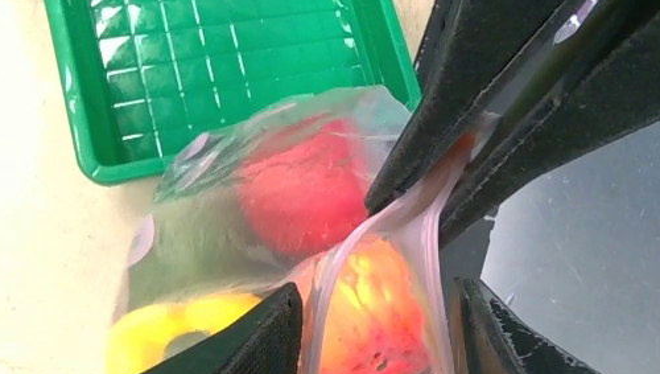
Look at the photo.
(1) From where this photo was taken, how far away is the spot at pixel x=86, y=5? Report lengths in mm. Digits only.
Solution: 479
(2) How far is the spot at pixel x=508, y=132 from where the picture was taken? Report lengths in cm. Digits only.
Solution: 9.9
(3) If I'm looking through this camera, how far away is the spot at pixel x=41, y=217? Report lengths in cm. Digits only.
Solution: 44.1
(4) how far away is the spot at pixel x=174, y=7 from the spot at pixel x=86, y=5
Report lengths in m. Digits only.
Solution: 0.065
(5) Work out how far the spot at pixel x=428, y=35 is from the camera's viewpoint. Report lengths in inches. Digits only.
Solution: 20.5
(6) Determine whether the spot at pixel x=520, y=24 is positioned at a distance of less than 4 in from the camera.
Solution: yes
